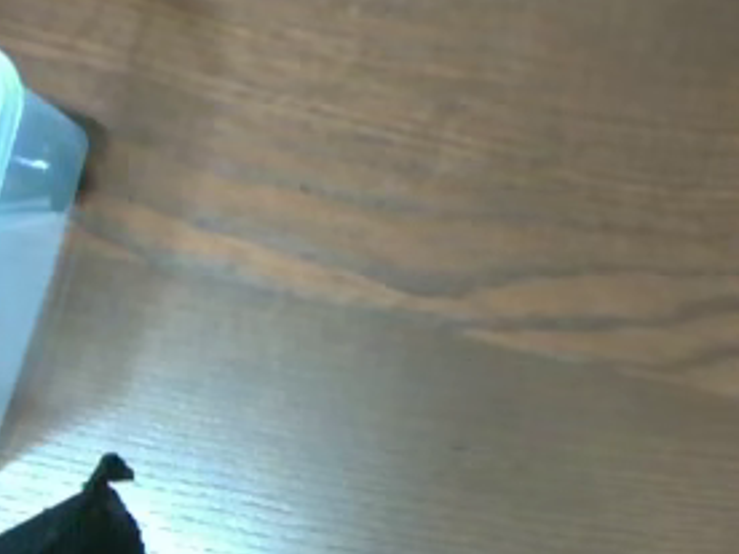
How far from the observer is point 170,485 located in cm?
40.8

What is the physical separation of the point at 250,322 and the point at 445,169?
0.111 meters

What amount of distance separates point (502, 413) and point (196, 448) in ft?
0.443

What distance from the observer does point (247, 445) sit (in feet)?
1.333

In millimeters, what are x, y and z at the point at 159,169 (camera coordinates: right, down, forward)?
(-91, -48, 414)

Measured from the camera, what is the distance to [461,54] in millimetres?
405

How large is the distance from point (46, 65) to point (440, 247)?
19.3 centimetres

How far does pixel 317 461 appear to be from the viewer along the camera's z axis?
15.90 inches

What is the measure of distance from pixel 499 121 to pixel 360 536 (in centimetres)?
19.9

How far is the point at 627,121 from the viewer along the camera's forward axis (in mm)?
398

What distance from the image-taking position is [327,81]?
409mm

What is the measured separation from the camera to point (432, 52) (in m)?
0.406

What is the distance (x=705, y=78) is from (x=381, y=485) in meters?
0.244

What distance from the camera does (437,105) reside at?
405 mm

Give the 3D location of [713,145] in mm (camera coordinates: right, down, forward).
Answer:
(165, -63, 394)

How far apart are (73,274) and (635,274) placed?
25.2 cm

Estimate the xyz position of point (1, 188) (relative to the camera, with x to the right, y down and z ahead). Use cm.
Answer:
(-12.1, -3.1, 32.3)

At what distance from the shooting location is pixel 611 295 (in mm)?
395
